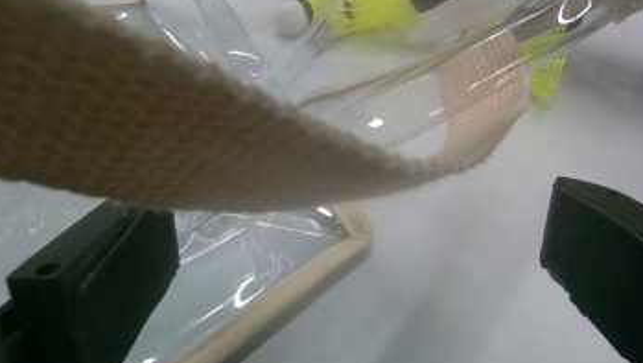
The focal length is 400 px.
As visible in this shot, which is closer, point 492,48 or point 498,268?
point 492,48

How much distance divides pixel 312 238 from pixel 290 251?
0.46 inches

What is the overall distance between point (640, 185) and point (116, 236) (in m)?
0.299

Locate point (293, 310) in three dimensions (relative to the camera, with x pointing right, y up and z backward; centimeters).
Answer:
(-1.1, -5.0, -15.5)

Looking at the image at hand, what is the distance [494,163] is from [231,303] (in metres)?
0.172

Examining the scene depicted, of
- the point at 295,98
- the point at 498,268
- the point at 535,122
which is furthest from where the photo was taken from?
the point at 535,122

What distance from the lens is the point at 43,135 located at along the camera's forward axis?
36 millimetres

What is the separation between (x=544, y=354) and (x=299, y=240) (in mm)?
111

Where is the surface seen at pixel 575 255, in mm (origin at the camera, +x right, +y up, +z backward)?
(51, -15, -80)

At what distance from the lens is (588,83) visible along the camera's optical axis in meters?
0.326

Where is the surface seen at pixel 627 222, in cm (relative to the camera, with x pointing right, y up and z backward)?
(5.4, -0.7, -7.0)

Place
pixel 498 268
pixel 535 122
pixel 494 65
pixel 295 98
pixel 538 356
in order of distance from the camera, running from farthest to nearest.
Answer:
pixel 535 122 → pixel 295 98 → pixel 498 268 → pixel 538 356 → pixel 494 65

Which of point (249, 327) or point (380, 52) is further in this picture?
point (380, 52)

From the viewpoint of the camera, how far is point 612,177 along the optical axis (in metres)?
0.251

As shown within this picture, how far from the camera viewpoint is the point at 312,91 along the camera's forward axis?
25.1cm

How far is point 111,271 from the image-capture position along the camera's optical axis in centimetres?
6.6

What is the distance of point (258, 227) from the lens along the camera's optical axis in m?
0.174

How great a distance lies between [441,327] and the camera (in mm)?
164

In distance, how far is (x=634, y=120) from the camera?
30.1 centimetres

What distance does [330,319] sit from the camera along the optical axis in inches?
6.18

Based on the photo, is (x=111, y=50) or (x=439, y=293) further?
(x=439, y=293)

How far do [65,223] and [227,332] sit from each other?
0.271 ft

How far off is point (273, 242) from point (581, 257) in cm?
11.7
